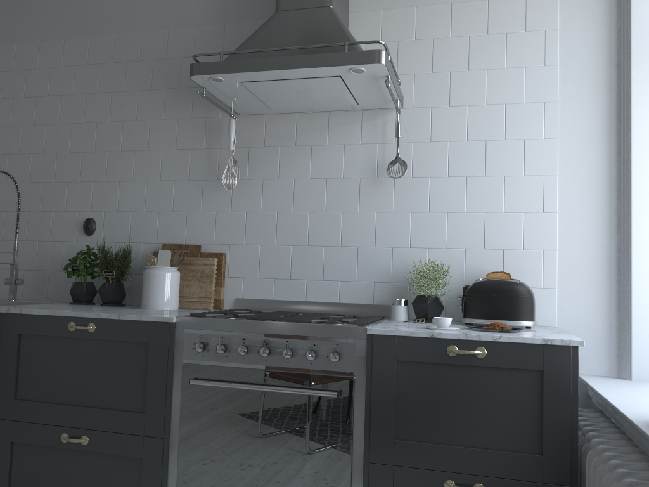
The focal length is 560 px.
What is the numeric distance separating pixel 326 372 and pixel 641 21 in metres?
1.96

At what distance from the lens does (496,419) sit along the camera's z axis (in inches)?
75.4

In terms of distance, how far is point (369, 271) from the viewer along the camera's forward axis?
2.68 meters

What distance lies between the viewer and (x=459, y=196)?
260 centimetres

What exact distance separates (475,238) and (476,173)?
0.98 ft

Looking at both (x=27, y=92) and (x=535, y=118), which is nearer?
(x=535, y=118)

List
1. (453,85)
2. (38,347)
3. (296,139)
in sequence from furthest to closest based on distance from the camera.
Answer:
1. (296,139)
2. (453,85)
3. (38,347)

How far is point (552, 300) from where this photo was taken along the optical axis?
2.46m

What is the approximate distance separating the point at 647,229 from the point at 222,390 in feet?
6.01

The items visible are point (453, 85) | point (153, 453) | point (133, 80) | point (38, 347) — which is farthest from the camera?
point (133, 80)

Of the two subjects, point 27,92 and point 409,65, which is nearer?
point 409,65

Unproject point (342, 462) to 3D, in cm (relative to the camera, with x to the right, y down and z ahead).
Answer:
(7, 79, 203)

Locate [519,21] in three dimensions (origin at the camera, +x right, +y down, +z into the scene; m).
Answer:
(0.90, -1.02, 2.58)

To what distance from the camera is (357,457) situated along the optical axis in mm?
2025

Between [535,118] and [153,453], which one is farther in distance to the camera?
[535,118]

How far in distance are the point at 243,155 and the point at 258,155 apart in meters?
0.09

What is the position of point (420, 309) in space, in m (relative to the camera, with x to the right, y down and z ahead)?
(0.42, 0.28, 2.43)

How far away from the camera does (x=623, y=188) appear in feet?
7.82

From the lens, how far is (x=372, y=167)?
8.89 ft

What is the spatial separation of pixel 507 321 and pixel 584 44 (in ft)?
4.25

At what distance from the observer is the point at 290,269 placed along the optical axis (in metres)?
2.78

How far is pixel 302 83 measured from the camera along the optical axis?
2.39 meters

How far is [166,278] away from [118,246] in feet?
1.75
